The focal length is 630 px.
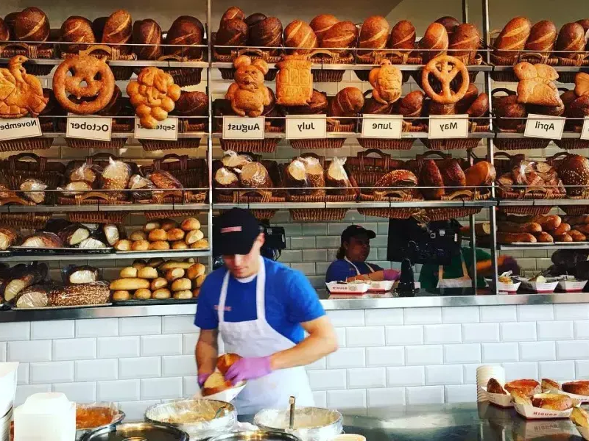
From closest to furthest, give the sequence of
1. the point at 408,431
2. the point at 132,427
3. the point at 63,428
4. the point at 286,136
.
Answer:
1. the point at 63,428
2. the point at 132,427
3. the point at 408,431
4. the point at 286,136

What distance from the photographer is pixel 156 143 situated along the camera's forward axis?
3762 millimetres

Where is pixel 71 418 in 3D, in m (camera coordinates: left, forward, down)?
(0.55, 1.55, 0.49)

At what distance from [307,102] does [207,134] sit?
63 cm

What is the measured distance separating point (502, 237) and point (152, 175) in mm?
2231

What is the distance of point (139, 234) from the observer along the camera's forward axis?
12.4 feet

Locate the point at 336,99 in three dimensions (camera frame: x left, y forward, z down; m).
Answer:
(-0.26, 3.89, -0.75)

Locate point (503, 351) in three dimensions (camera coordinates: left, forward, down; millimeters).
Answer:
(-1279, 3822, 805)

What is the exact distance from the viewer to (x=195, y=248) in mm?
3697

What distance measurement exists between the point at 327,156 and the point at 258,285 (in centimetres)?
263

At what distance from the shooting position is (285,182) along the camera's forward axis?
12.4 feet

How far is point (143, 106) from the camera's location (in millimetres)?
3575

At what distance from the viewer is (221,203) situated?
371 cm

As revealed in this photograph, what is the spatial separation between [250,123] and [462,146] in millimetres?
1379

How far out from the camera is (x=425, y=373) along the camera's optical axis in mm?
3774

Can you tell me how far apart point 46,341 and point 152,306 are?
62 cm

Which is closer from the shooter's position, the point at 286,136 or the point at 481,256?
the point at 286,136

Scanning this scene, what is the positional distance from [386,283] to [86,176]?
194cm

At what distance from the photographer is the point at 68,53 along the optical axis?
370 centimetres

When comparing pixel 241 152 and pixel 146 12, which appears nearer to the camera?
pixel 241 152

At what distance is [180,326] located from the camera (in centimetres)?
361

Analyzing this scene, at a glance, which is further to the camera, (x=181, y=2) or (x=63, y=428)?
(x=181, y=2)

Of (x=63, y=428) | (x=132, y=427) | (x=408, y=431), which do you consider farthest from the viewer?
(x=408, y=431)
